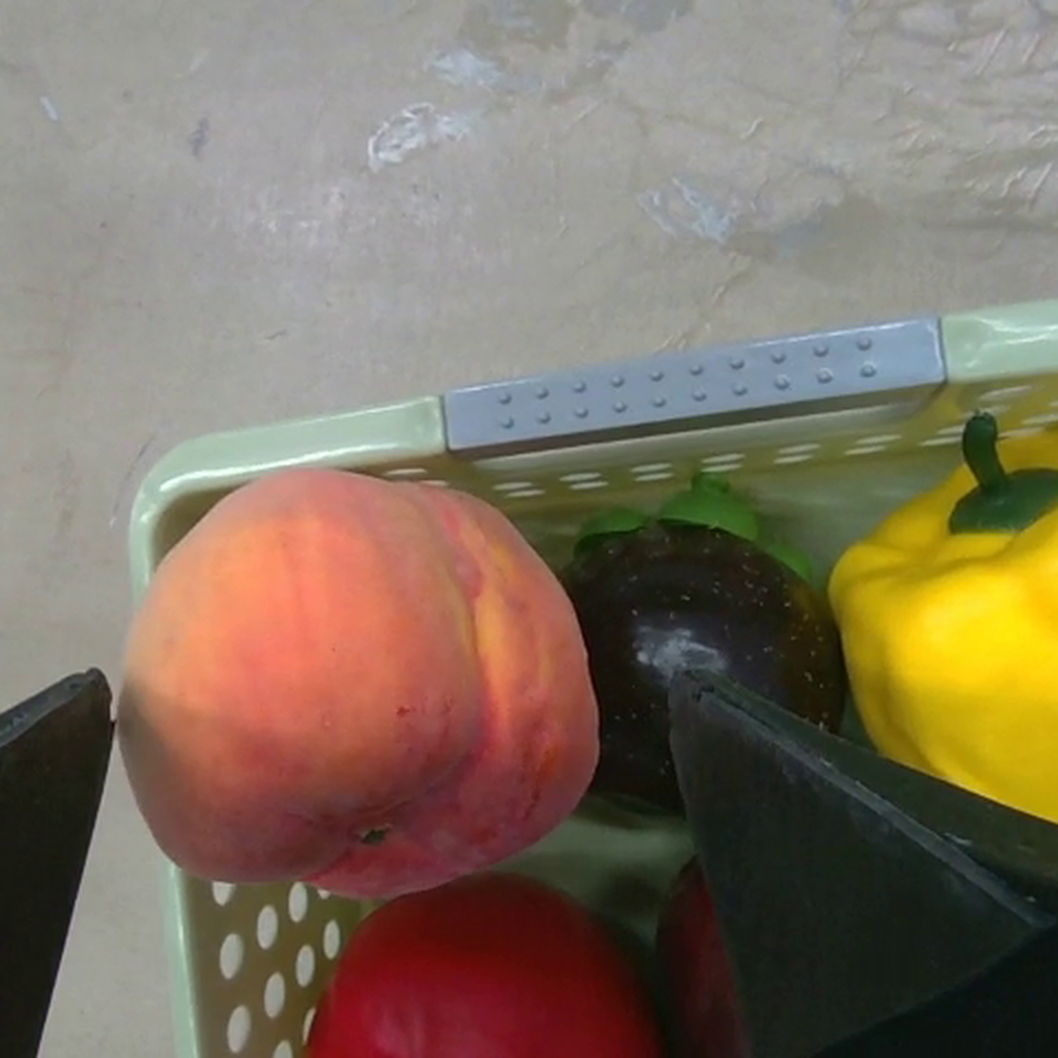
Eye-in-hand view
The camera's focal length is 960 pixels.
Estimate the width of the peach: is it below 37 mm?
No
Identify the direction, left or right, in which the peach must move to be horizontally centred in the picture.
Right
